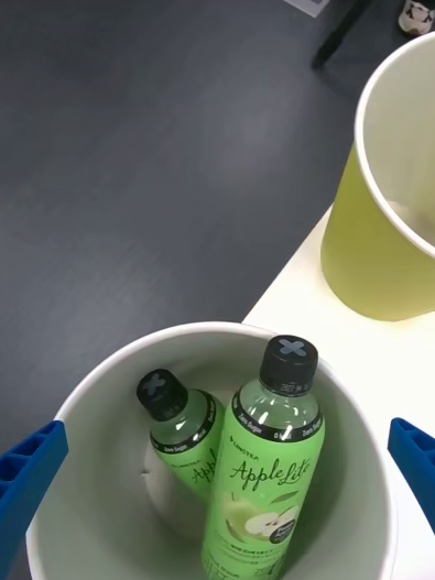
**How much more distant from the viewpoint is the surface at (x=385, y=25) than the gray bin seen at (x=94, y=505)?**
132 cm

**What's the range from the camera to the green bin seen at (x=377, y=264)?**
36 cm

**How long would a straight line from the surface at (x=3, y=364) to the gray bin seen at (x=94, y=505) be?**
106 cm

**In this picture, how far from the camera is the surface at (x=53, y=238)?**
136 cm

**Estimate the camera's range to the surface at (x=194, y=347).**
30 cm

**what is distance of the surface at (x=93, y=345) to the camera**
125 cm

**So how far away from us is the surface at (x=3, y=364) in this picture?**
123 cm

**How far is it from the green bin seen at (x=377, y=264) over to the surface at (x=93, y=345)?**
103 cm

